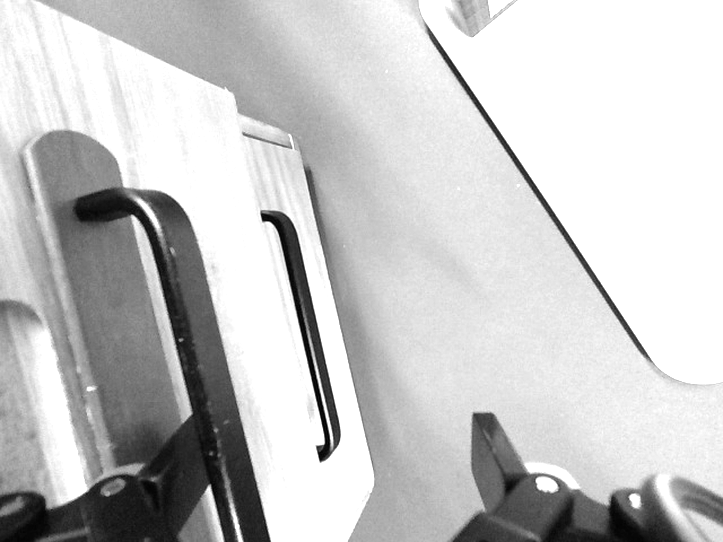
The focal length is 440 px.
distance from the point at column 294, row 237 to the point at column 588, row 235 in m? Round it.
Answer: 0.23
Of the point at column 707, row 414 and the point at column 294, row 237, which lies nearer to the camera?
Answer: point at column 294, row 237
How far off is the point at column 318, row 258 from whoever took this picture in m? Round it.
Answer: 0.39
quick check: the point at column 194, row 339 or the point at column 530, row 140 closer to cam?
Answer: point at column 194, row 339
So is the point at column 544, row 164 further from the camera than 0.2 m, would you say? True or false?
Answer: true
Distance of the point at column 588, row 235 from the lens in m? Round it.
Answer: 0.34
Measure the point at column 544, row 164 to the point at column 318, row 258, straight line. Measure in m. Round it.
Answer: 0.20
